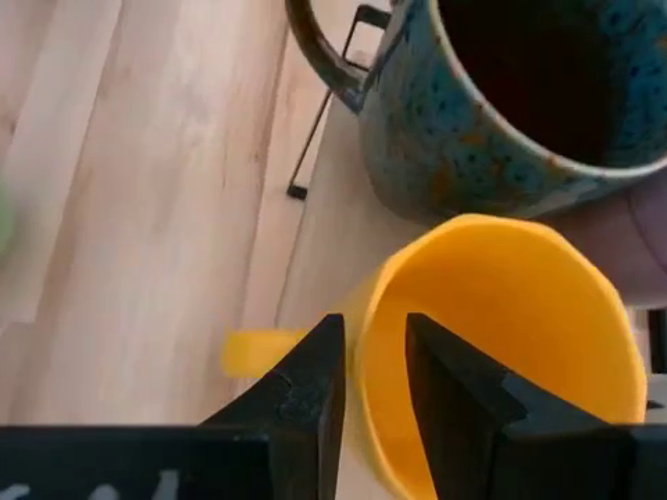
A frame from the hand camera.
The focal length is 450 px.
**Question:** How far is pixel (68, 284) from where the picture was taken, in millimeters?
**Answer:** About 316 mm.

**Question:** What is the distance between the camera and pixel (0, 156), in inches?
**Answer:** Depth: 12.8 in.

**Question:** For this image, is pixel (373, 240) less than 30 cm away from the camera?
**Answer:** yes

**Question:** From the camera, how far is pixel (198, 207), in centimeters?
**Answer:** I'd estimate 35.2 cm.

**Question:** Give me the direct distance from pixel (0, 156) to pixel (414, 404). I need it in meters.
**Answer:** Somewhere around 0.359 m.

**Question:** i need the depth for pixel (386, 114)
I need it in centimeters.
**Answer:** That's 15.9 cm.

